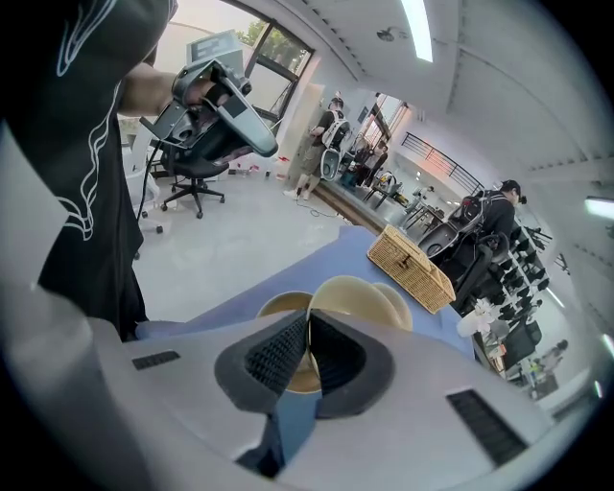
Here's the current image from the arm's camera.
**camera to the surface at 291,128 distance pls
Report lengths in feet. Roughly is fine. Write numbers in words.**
Seven feet

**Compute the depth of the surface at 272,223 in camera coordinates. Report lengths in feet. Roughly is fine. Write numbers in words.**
Five feet

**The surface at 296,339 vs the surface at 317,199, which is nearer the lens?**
The surface at 296,339

